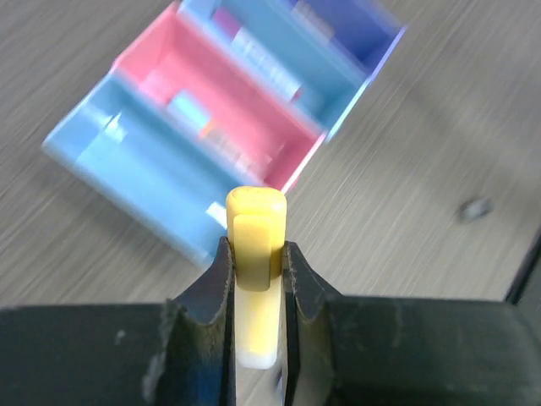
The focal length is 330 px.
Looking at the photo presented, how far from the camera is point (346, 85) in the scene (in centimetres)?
34.1

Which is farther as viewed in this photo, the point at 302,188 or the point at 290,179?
the point at 302,188

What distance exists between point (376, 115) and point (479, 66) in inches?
7.87

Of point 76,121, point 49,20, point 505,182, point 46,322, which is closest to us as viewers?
point 46,322

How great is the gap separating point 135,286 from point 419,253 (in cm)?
32.7

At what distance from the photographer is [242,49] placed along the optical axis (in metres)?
0.351

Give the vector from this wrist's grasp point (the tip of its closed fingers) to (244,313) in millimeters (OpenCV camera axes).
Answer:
(-9, 33, 9)

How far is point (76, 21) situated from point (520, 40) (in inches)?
23.55

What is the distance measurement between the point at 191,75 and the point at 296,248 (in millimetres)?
266

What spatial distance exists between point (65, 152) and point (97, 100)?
0.158ft

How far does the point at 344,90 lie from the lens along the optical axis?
1.147 ft

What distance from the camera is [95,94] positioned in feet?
0.807

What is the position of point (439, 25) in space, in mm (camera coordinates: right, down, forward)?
(232, -246, 451)

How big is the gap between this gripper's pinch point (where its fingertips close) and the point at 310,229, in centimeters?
22.2

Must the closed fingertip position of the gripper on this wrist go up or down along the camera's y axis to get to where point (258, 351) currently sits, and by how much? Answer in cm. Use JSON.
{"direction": "down", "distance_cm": 6.1}

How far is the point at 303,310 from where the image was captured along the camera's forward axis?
0.073 meters

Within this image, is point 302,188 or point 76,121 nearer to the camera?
point 76,121

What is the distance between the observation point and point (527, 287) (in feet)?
1.509

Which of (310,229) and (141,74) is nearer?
(141,74)

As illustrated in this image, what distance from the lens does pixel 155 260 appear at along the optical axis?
31.5cm

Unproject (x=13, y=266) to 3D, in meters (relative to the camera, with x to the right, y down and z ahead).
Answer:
(-0.220, 0.053, 0.279)

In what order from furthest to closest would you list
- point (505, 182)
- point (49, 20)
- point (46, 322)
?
point (505, 182), point (49, 20), point (46, 322)

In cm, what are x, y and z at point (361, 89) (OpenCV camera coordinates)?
(8.4, -10.8, 31.0)

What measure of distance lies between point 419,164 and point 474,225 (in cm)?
11.6

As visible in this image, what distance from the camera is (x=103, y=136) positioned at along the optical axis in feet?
1.003

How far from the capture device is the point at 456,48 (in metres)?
0.457

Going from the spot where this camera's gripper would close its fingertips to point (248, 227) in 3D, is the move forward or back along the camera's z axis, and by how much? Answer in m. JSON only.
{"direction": "back", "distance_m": 0.023}
